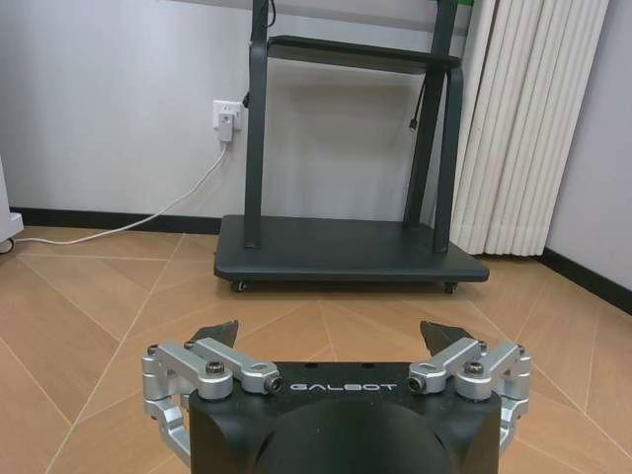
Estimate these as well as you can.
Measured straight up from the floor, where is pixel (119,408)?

0mm.

